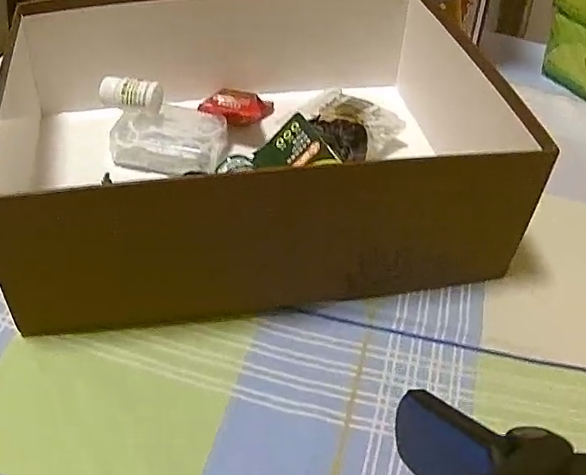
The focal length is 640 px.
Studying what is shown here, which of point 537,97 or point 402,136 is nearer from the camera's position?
point 402,136

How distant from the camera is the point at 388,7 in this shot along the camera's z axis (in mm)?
532

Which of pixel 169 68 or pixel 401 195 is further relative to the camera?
pixel 169 68

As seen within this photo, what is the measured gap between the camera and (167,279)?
36.2cm

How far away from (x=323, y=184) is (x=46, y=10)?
0.958ft

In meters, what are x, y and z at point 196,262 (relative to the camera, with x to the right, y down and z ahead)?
(-0.055, 0.014, 0.357)

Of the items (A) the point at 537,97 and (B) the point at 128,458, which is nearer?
(B) the point at 128,458

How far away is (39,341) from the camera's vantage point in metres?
0.374

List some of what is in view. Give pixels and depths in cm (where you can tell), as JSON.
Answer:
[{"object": "red wrapped packet", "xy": [234, 104], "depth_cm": 50.2}, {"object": "white capped bottle", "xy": [131, 93], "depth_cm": 47.4}, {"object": "checked tablecloth", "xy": [167, 431], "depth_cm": 34.1}, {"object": "brown box", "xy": [262, 245], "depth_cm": 35.8}, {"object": "clear plastic pouch", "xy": [167, 138]}]

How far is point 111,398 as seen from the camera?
352 mm

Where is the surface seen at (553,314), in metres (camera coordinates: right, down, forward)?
(0.187, 0.054, 0.423)

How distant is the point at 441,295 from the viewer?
429 mm

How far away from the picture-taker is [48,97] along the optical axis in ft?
1.700

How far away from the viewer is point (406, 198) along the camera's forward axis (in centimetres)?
35.6

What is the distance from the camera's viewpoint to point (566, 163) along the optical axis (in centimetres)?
54.2

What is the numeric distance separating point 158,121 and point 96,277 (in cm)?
18.7

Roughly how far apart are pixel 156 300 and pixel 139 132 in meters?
0.168

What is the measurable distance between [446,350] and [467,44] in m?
0.223
